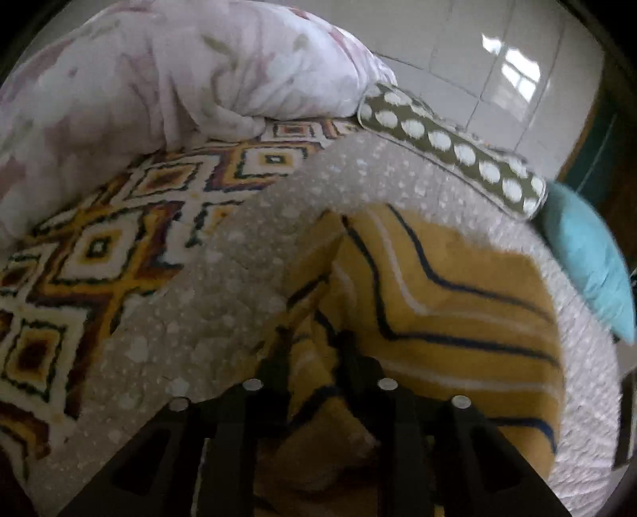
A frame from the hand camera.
**Where along the depth axis is the dotted grey bedspread @ (239,286), counting from the camera, in cm?**
The camera is 16.5 centimetres from the dotted grey bedspread @ (239,286).

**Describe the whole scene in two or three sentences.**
A black gripper reaches over a bed with a pale grey spread, where a mustard-yellow striped cloth lies bunched up. A blanket with a diamond pattern and a rumpled pink-and-white floral cover are on the left, while a green polka-dot cushion and a turquoise pillow sit towards the right. Shiny pale tiles are visible behind the bed.

**Judging by depth only, is the olive polka-dot bolster @ (450,147) nearer to the viewer than the surface at (245,350)? Reply YES or NO.**
NO.

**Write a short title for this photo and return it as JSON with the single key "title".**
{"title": "Gripper Over a Bed of Patterned Textiles"}

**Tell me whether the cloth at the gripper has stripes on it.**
Yes, it does.

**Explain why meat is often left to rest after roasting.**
Resting helps the meat hold on to more of its juices when it is sliced.

